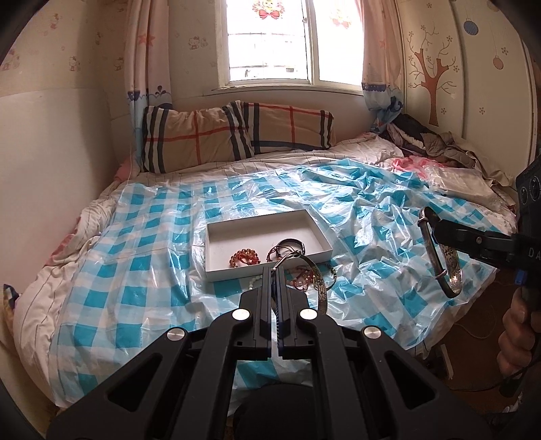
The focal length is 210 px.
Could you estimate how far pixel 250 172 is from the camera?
102.0 centimetres

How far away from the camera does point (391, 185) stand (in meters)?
0.720

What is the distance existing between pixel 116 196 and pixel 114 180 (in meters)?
0.297

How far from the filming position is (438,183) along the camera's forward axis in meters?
0.705

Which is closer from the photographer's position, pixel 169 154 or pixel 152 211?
pixel 152 211

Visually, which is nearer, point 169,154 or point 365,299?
point 365,299

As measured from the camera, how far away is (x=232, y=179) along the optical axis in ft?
3.105

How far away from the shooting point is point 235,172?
3.308 feet

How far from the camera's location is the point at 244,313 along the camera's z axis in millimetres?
80

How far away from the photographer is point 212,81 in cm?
106.6

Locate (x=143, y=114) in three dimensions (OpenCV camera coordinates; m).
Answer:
(-0.704, -0.592, 0.907)

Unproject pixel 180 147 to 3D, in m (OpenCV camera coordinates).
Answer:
(-0.477, -0.392, 1.007)

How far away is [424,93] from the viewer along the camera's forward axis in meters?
1.129

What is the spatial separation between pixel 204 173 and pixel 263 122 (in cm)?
46.6

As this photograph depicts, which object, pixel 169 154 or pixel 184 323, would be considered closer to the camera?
pixel 184 323

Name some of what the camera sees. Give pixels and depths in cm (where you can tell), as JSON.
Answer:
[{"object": "white box", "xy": [314, 227], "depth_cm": 55.6}, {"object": "silver bangle", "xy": [316, 281]}]

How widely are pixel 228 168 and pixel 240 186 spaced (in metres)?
0.206

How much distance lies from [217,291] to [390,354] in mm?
405
